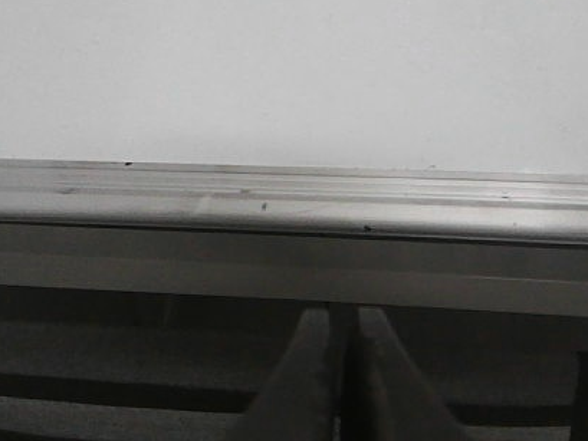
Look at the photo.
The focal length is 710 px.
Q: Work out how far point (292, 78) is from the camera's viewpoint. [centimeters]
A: 23.4 centimeters
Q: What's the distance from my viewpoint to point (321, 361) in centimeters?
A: 9.5 centimeters
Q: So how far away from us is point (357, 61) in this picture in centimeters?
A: 22.9 centimeters
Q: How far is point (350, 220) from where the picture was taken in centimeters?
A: 22.9 centimeters
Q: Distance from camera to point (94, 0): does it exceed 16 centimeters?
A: yes
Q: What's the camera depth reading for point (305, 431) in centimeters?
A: 7.9 centimeters
